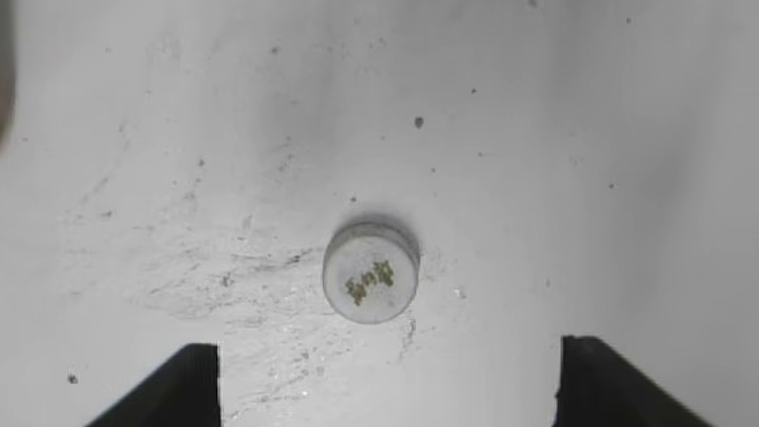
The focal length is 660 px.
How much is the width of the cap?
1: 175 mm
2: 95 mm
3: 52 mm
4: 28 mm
4
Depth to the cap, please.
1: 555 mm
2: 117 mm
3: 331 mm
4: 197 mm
4
